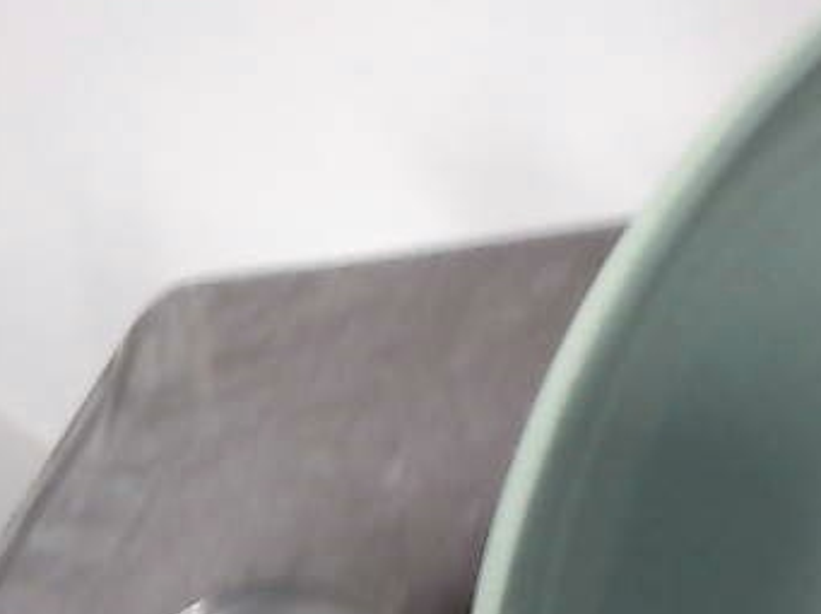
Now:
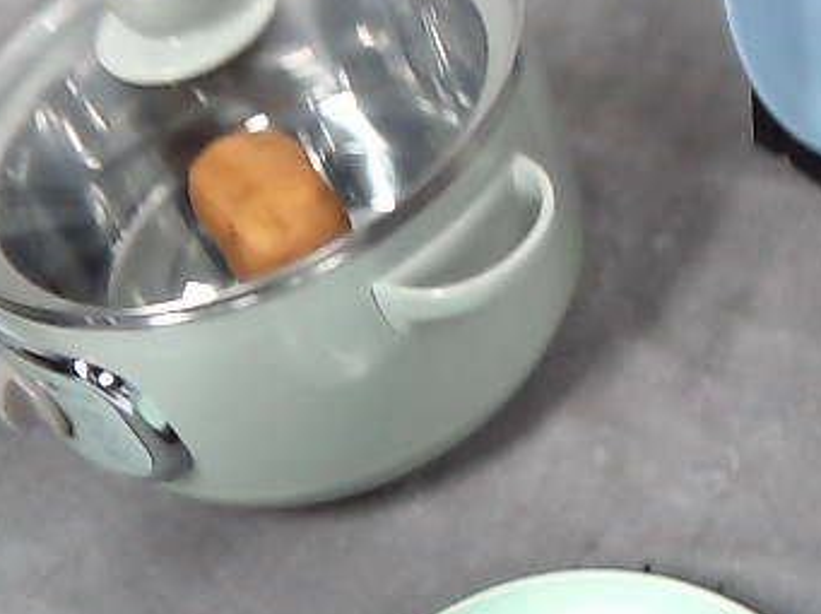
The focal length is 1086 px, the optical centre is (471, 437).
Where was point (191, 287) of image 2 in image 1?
out of view
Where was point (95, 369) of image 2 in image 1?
out of view
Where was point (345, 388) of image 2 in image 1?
out of view
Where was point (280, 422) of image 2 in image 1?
out of view
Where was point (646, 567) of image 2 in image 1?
out of view
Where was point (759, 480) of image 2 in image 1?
out of view
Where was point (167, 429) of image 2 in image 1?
out of view
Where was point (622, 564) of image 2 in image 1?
out of view
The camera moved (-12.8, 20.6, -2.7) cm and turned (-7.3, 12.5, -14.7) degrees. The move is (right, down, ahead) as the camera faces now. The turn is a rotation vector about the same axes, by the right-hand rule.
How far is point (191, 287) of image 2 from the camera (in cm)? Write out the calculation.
In image 1: out of view, so can't triangulate
Estimated depth ≈ 50.9 cm
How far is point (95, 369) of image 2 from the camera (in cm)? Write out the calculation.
In image 1: out of view, so can't triangulate
Estimated depth ≈ 38.3 cm
